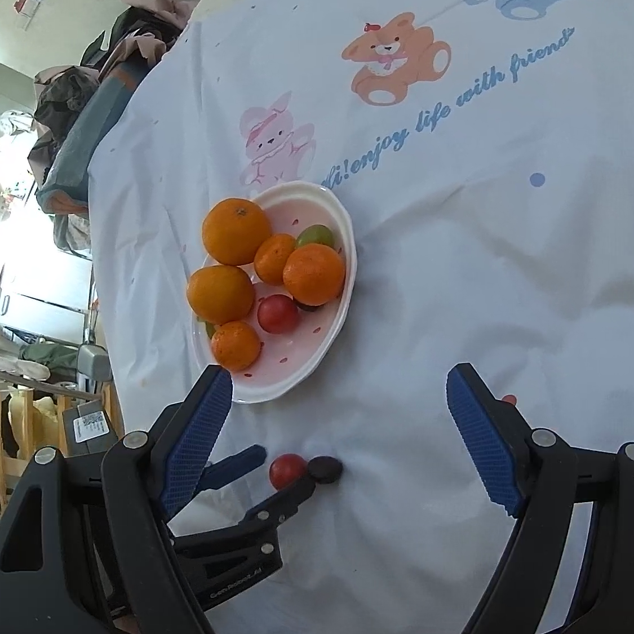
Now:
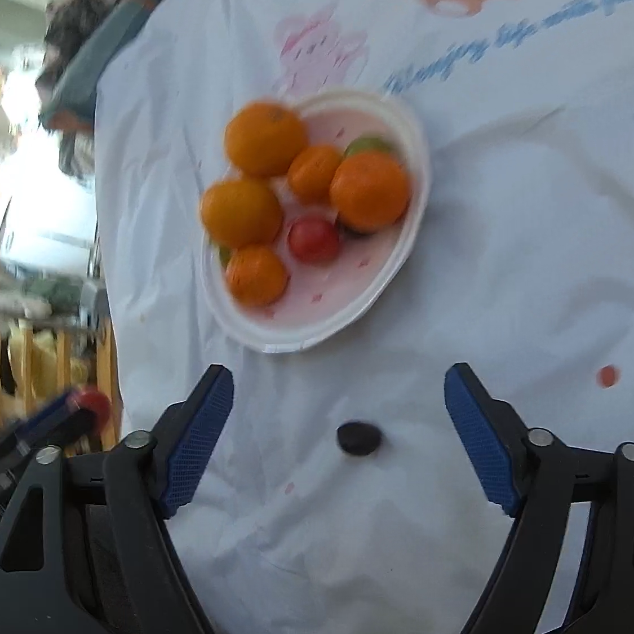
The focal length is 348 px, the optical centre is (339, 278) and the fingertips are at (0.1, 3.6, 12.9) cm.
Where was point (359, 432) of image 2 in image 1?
[325, 463]
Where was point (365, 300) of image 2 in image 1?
[316, 358]
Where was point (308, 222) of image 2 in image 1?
[272, 299]
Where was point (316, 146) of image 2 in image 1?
[276, 234]
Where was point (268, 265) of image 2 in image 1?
[244, 336]
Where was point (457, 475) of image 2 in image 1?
[402, 495]
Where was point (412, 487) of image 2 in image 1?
[370, 506]
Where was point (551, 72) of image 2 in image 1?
[459, 151]
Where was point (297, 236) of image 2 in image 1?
[264, 312]
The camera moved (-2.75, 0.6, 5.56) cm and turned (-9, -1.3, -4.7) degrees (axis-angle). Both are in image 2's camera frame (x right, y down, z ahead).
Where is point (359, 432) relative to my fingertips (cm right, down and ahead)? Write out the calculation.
In image 1: (325, 463)
Lens distortion: too large to triangulate
Estimated depth ≈ 17.9 cm
Right of the camera ≈ 1.1 cm
Down from the camera ≈ 8.5 cm
From the fingertips = (right, down, depth) - fingertips = (1.1, 8.5, 17.9) - (0.1, 3.6, 12.9) = (1.0, 4.9, 5.0) cm
Would the fingertips close on that exact spot? no
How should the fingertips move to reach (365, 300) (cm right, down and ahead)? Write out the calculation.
In image 1: (316, 358)
Lens distortion: small
With the camera's turn undone = (316, 358) rotated by (9, 1.3, 4.7) degrees = (320, 300)
Shift in x = 320 - 365 = -45 px
Pixels from centre = 320 - 339 = -19 px
Depth = (focal length × move right - pixels from centre × move ahead) / shift = (348 × (-2.75) - (-19) × 5.56) / (-45) = (-957 - (-105.64)) / (-45) = -851.36 / (-45) = 18.9 cm
Right of the camera = (x - centre x) × depth / focal length = (365 - 339) × 18.9 / 348 = 1.4 cm
Down from the camera = (y - centre y) × depth / focal length = (300 - 278) × 18.9 / 348 = 1.2 cm
From the fingertips = (right, down, depth) - fingertips = (1.4, 1.2, 18.9) - (0.1, 3.6, 12.9) = (1.3, -2.4, 6.0) cm
Would the fingertips close on that exact spot? no
